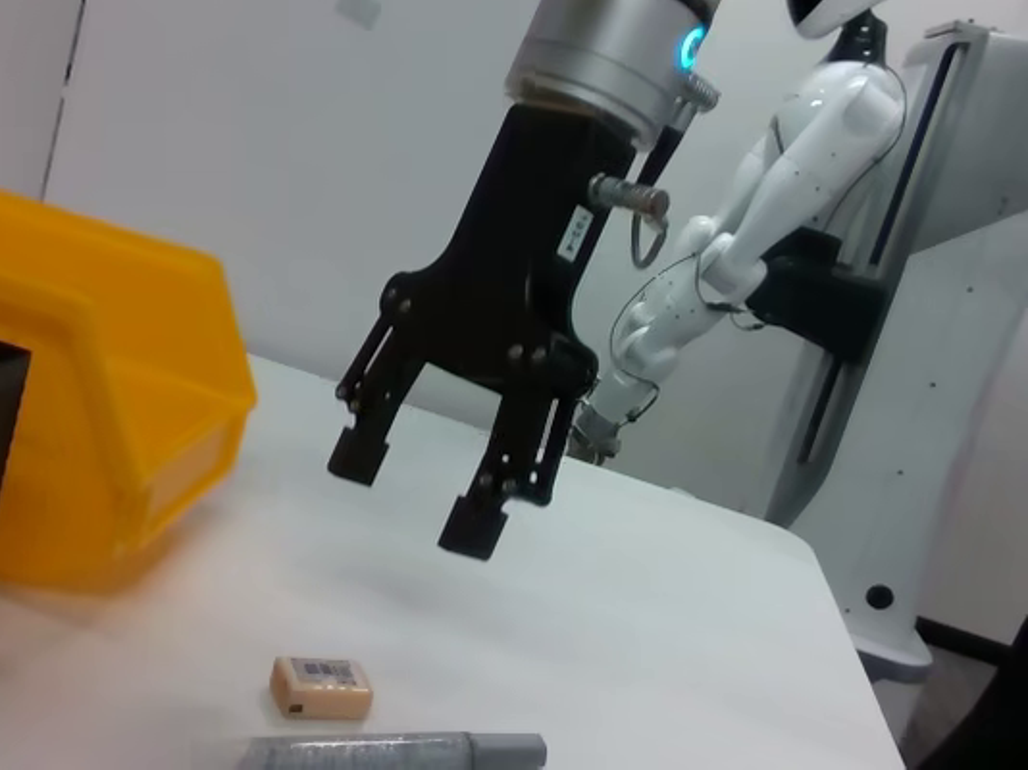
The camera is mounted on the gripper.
What is the true length of the tan eraser, not its size in pixels? Reply in plain English.

3.7 centimeters, roughly.

In the real world, how wide is the tan eraser? Reply in plain English.

I'd say 2.1 centimeters.

camera to the tan eraser distance pls
Reply in plain English.

Around 41.6 centimeters.

